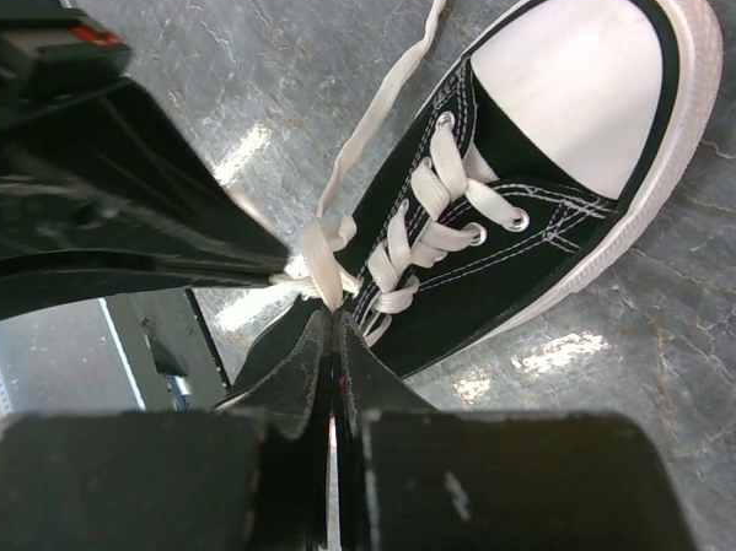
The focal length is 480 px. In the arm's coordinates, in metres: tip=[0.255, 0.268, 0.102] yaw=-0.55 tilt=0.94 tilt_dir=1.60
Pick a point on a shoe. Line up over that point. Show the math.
Shoe: at (552, 142)
Where the gripper would land: (383, 307)
Offset right in the image ≈ 0.050 m
Offset up in the image ≈ 0.056 m
Image right, in the arm's axes = (cos(yaw), sin(yaw)) = (cos(-0.55), sin(-0.55)) = (0.853, -0.523)
Image up, in the arm's axes = (-sin(yaw), cos(yaw)) = (0.523, 0.853)
Move = offset right × image right + offset up × image up = 0.050 × (0.853, -0.523) + 0.056 × (0.523, 0.853) = (0.072, 0.022) m
Target = tip + move = (0.255, 0.268) + (0.072, 0.022) = (0.327, 0.290) m
Length of the move = √(0.072² + 0.022²) = 0.075 m
Lined up before moving (within 0.02 m)? 0.075 ≥ 0.02, so no
